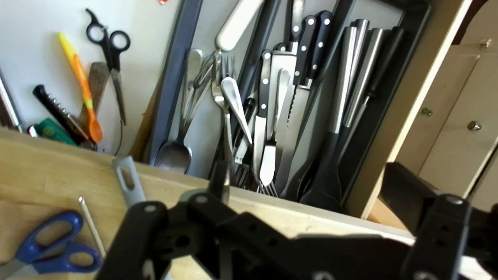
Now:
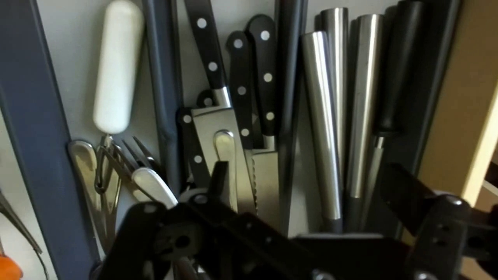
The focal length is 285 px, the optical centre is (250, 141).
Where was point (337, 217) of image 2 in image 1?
[337, 131]
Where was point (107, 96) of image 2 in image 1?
[232, 26]
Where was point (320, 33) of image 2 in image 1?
[355, 28]
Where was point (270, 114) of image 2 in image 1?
[315, 66]
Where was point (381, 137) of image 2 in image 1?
[368, 96]
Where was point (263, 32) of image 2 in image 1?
[326, 20]
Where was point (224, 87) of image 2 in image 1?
[296, 42]
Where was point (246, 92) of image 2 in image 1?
[305, 50]
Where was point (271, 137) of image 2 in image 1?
[310, 80]
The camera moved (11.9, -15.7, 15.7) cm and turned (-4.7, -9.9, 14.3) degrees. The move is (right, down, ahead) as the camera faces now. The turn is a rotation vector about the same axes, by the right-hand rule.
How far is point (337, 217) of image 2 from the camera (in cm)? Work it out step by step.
Same point in image 1: (337, 131)
Lens distortion: small
With the camera's turn undone = (337, 131) rotated by (4.7, 9.9, -14.3) degrees = (386, 77)
Shift in y = 77 − 217 = -140 px
Pixels from centre = 77 − 141 = -64 px
Depth = (focal length × move down − pixels from centre × move ahead) / shift = (285 × (-15.7) − (-64) × 15.7) / (-140) = (-4474.5 − (-1004.8)) / (-140) = -3469.7 / (-140) = 24.8 cm
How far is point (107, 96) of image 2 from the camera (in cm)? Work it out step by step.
Same point in image 1: (232, 26)
Lens distortion: small
With the camera's turn undone = (232, 26) rotated by (4.7, 9.9, -14.3) degrees = (249, 1)
Shift in x = 249 − 107 = 142 px
Pixels from centre = 249 − 250 = -1 px
Depth = (focal length × move right − pixels from centre × move ahead) / shift = (285 × 11.9 − (-1) × 15.7) / 142 = (3391.5 − (-15.7)) / 142 = 3407.2 / 142 = 24.0 cm
